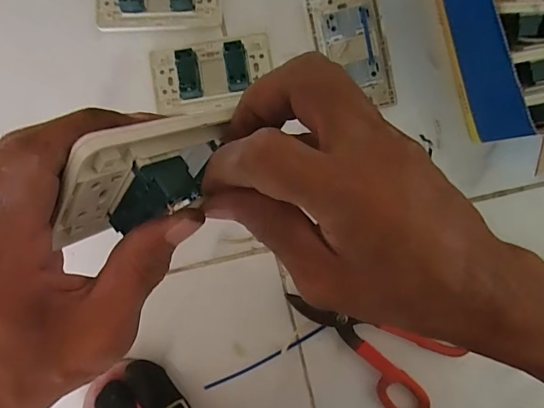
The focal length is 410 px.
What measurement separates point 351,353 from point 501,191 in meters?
0.221

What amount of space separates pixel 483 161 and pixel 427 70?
10.5cm

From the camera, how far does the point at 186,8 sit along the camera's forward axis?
1.254 feet

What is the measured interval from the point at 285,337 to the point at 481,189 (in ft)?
0.811

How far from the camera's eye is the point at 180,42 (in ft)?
1.298

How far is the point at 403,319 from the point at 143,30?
0.354m

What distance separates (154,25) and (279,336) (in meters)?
0.331

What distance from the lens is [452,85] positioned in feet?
1.323

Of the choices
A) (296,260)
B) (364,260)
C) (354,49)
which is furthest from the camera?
(354,49)

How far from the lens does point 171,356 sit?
425mm

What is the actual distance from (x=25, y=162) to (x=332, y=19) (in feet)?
1.039

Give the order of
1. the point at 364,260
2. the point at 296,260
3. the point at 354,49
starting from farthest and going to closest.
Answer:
the point at 354,49 → the point at 296,260 → the point at 364,260

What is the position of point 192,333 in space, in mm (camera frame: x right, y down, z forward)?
(-83, 135, 428)

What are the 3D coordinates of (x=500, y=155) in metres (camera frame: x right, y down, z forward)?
(0.223, -0.047, 0.410)

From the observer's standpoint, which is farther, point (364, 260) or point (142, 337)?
point (142, 337)

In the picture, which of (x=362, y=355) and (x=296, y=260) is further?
(x=362, y=355)

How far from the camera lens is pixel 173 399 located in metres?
0.402

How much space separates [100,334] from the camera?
0.160 metres

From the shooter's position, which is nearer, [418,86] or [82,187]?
[82,187]

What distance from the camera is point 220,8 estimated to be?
394 millimetres

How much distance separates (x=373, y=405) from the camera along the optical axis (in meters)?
0.434

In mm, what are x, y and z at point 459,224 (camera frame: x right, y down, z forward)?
(70, 8, 157)

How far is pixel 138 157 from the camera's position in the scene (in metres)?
0.160
